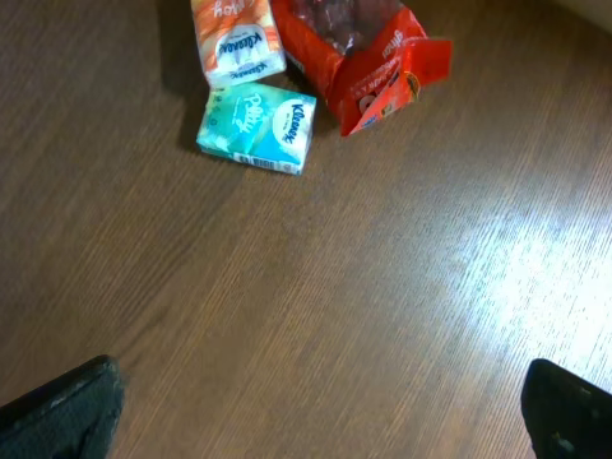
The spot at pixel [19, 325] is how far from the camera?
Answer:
approximately 29.0 centimetres
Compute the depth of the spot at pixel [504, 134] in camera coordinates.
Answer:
approximately 33.4 centimetres
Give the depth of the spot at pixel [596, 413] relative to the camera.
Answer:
approximately 6.9 centimetres
